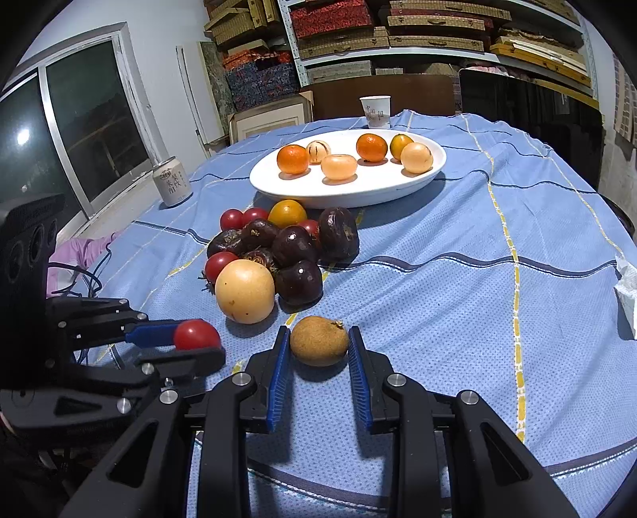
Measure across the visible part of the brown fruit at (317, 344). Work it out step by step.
Physical span ≈ 2.4 cm
Opposite edges: (313, 366), (324, 317)
Span in the image = √((324 − 313)² + (366 − 317)²) = 50 px
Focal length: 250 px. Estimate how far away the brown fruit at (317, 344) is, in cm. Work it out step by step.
Depth = focal length × physical span ÷ span in the image = 250 × 2.4 ÷ 50 = 12.0 cm
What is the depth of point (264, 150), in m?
0.54
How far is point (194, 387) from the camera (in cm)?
13.2
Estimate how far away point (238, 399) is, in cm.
6.9
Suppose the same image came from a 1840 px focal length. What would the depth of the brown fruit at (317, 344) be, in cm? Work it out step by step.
Depth = focal length × physical span ÷ span in the image = 1840 × 2.4 ÷ 50 = 88.3 cm
